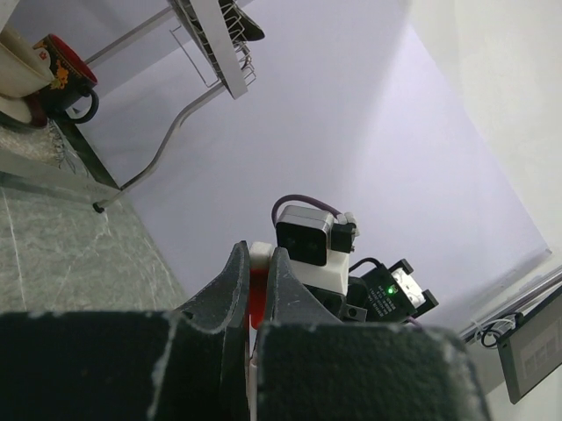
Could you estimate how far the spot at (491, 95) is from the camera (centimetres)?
approx. 89.9 cm
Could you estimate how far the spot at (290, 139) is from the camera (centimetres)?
approx. 88.9 cm
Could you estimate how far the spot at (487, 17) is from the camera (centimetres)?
approx. 90.8 cm
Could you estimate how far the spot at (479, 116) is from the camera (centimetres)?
approx. 89.5 cm
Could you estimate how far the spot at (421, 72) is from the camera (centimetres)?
approx. 89.6 cm
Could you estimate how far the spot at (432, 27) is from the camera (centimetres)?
approx. 90.8 cm
